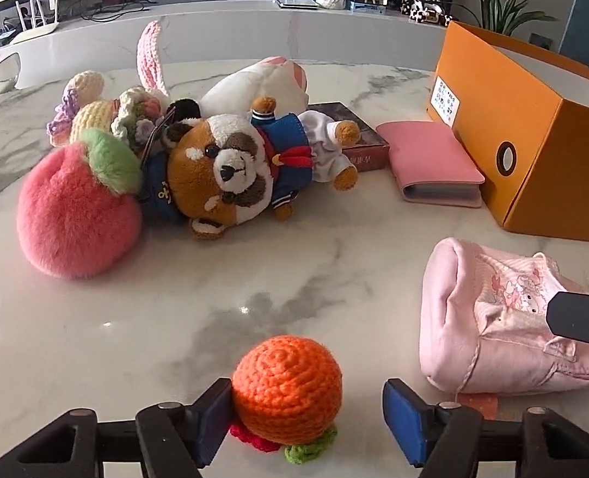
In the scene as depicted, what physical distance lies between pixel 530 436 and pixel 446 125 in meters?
0.337

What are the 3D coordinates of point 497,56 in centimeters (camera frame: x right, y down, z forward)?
(16.3, -15.6, 28.1)

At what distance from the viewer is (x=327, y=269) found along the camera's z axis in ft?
0.795

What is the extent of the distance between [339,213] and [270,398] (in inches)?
6.97

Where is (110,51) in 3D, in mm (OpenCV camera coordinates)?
(-687, -723, 1305)

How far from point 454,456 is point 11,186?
1.228ft

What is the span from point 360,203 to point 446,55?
220mm

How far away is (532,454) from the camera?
6.4cm

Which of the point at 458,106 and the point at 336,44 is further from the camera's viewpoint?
the point at 336,44

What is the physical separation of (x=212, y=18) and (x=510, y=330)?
1.484 m

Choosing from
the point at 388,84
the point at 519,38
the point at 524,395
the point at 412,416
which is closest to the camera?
the point at 412,416

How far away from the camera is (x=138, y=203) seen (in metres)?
0.235

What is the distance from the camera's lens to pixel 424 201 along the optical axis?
11.83 inches

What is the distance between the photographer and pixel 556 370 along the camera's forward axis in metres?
0.153

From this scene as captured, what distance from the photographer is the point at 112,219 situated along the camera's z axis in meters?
0.213

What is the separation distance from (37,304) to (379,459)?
0.209 m

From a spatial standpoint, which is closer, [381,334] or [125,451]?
[125,451]

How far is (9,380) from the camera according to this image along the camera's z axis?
16.9cm

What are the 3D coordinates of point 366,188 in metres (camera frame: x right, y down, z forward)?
(0.055, -0.040, 0.309)

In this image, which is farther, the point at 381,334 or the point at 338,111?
the point at 338,111

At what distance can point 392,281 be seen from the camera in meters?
0.240

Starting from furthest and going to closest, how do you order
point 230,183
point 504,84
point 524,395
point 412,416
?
point 504,84 → point 230,183 → point 524,395 → point 412,416

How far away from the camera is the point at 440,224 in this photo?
0.932 ft
